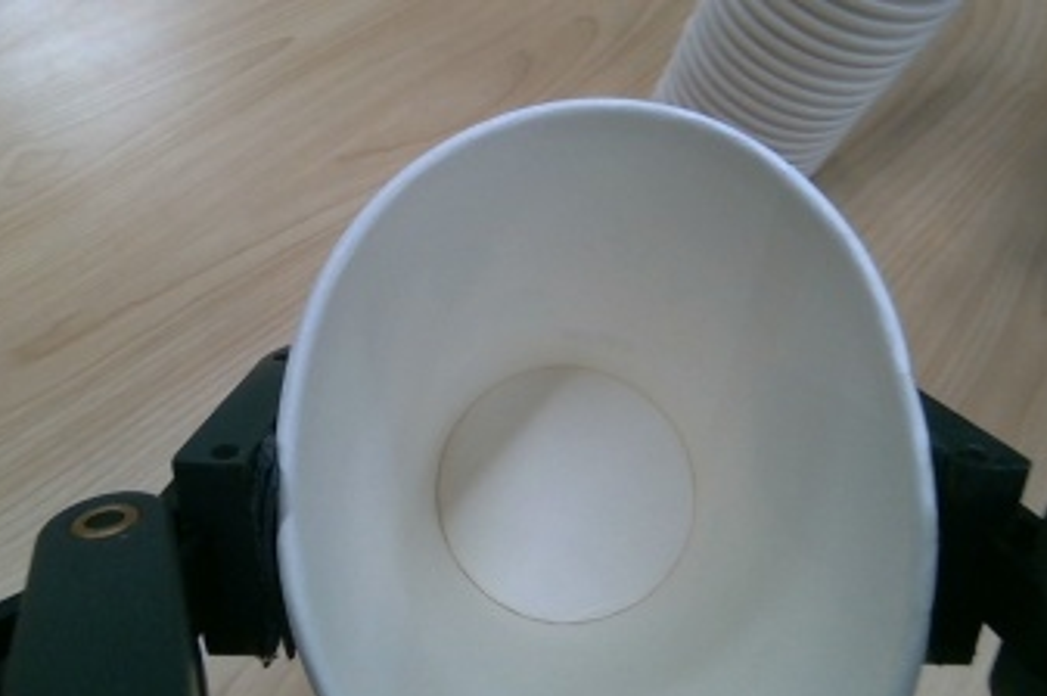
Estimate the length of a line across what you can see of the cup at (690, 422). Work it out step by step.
Real size ≈ 6.9 cm
Edge pixels: (281, 422), (924, 422)
Apparent size = 924 - 281 = 643 px
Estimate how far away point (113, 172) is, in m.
0.22
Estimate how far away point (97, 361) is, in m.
0.19
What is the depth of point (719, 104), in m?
0.24
